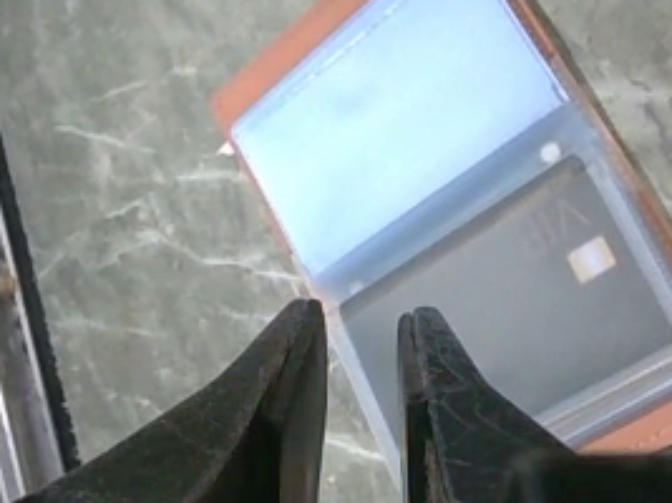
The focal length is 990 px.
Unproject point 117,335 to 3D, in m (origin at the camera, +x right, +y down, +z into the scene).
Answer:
(-0.078, 0.030, 0.360)

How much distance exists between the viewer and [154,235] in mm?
348

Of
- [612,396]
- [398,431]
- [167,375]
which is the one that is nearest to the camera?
[612,396]

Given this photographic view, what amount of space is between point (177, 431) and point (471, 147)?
0.184 metres

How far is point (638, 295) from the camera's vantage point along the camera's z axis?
23.9 cm

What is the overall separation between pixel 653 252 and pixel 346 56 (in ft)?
0.352

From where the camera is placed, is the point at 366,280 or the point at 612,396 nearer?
the point at 612,396

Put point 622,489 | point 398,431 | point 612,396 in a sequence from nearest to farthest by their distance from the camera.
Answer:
point 622,489 < point 612,396 < point 398,431

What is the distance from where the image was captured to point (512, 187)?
10.24 inches

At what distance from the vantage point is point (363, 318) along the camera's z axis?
0.286 meters

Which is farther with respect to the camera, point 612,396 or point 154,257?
point 154,257

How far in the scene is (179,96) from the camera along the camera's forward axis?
1.117 feet

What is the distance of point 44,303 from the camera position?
0.383 meters

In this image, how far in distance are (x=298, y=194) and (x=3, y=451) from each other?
179 mm

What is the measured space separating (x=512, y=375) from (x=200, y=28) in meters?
0.160

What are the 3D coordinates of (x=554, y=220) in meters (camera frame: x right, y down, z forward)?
(0.057, -0.008, 0.252)

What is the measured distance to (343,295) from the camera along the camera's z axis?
0.292m

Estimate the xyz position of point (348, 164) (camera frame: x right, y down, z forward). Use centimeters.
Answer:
(0.4, -2.6, 29.0)

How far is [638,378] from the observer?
0.241 metres

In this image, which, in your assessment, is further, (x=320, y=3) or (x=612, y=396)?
(x=320, y=3)

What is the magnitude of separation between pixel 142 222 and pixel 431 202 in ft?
0.400

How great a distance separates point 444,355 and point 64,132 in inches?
11.24

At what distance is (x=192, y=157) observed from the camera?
33.8 centimetres
